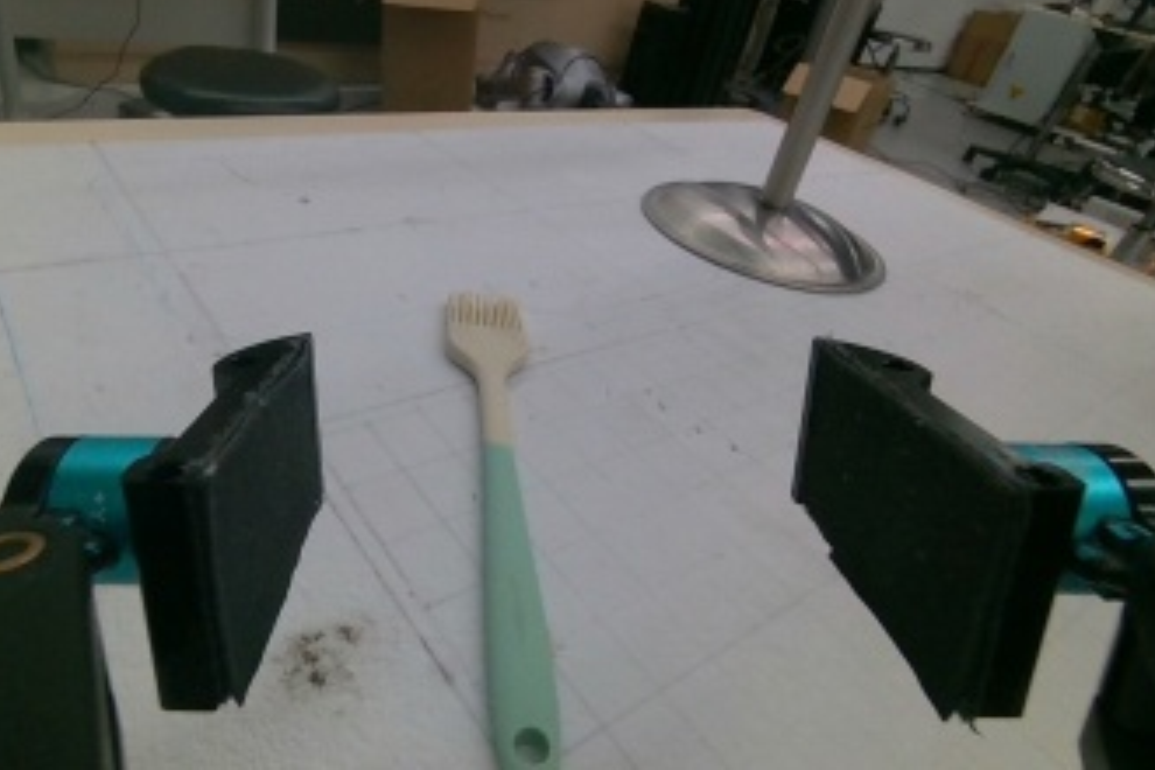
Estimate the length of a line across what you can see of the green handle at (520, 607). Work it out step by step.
Real size ≈ 1.6 cm
Endpoints: (483, 611), (542, 605)
Size in pixels = √((542 − 483)² + (611 − 605)²) = 59 px
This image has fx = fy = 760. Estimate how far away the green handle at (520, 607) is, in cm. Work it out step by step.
Depth = focal length × real size ÷ size in pixels = 760 × 1.6 ÷ 59 = 20.6 cm
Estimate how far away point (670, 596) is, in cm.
21.2
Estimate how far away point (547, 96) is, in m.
2.53
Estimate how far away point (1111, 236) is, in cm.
229.0
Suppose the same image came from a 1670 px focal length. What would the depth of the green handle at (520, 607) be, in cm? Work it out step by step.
Depth = focal length × real size ÷ size in pixels = 1670 × 1.6 ÷ 59 = 45.3 cm
